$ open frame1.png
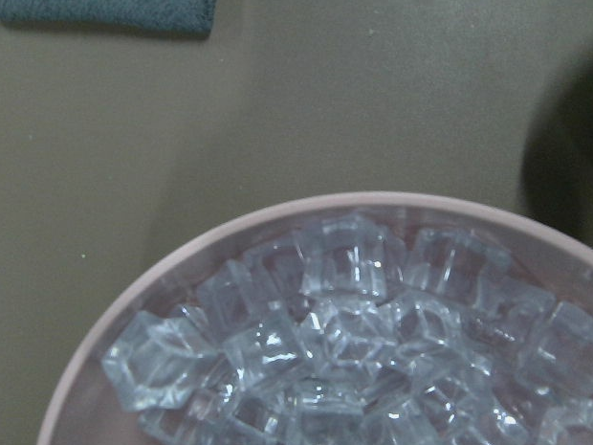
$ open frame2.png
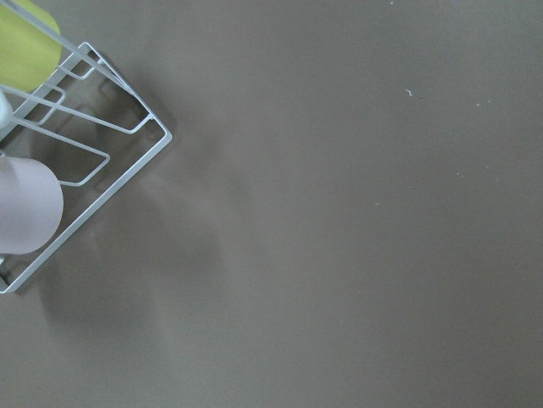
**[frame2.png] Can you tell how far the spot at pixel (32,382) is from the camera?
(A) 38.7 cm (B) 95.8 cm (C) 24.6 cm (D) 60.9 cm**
(A) 38.7 cm

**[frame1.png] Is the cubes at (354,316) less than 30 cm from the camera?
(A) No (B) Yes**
(B) Yes

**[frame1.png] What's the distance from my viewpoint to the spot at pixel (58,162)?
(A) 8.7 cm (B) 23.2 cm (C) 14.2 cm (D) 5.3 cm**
(B) 23.2 cm

